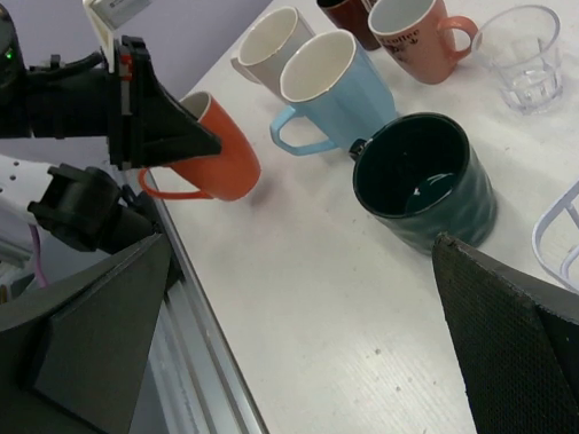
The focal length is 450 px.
I need the salmon-pink cup at <406, 6> at the white cup at <276, 37>. Do I move it left or right in the picture?
1) left 2) right
1
From the salmon-pink cup at <406, 6>, is the blue mug down or up in the frame?
1) down 2) up
1
To withdraw sideways from the blue mug, should the gripper move to the left or to the right?
1) right 2) left
2
Would moving the gripper ahead by 20 centimetres leave its fingertips short of the white cup at <276, 37>?
1) Yes 2) No
1
Moving forward 10 centimetres, would the gripper's fingertips go farther than the salmon-pink cup at <406, 6>?
1) No 2) Yes
1
